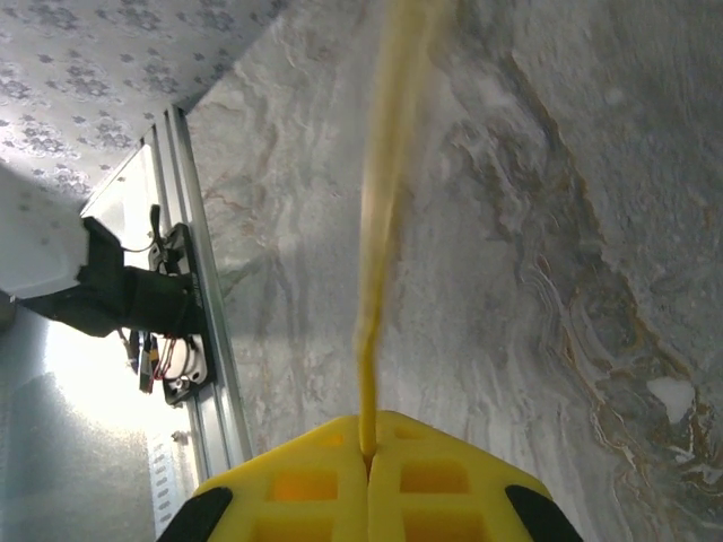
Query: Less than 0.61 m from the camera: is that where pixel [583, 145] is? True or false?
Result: True
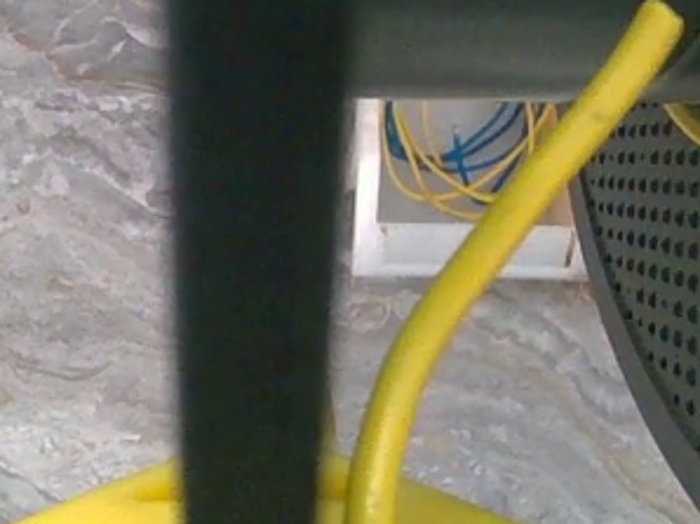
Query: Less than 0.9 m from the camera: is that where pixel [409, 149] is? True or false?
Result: True
